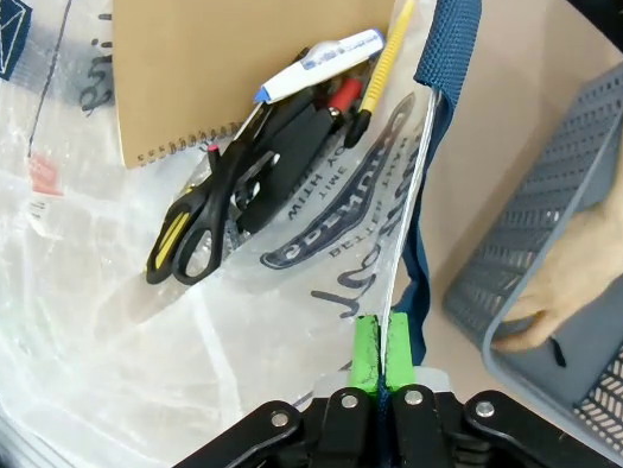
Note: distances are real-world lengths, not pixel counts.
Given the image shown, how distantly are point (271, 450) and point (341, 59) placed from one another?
0.850 feet

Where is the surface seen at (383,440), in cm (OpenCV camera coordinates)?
(1.8, 5.4, 10.3)

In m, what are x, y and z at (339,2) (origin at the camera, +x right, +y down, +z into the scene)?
(0.018, -0.163, 0.274)

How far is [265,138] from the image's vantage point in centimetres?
29.5

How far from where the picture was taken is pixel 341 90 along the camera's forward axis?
290mm

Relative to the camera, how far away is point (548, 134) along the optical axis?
0.363m

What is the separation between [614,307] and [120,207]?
1.638ft

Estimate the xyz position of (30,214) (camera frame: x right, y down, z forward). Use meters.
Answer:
(-0.272, -0.018, 0.355)

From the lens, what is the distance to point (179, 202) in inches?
12.30

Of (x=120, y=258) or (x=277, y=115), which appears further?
(x=120, y=258)

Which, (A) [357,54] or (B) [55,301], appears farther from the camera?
(B) [55,301]

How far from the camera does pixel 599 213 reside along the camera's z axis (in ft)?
0.847

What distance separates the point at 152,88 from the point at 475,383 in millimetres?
370

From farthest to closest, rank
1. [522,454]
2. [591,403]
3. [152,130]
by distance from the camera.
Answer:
[591,403]
[152,130]
[522,454]

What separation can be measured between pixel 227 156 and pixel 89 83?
181mm

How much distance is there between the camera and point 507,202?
1.201 feet

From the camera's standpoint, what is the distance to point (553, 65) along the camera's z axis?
14.10 inches

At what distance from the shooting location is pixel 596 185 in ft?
1.204

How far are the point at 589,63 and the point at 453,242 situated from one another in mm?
245

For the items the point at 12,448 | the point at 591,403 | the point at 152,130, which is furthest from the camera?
the point at 12,448

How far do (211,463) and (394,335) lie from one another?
0.225 feet

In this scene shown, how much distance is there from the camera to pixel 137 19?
0.203 m

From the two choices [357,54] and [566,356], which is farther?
[566,356]
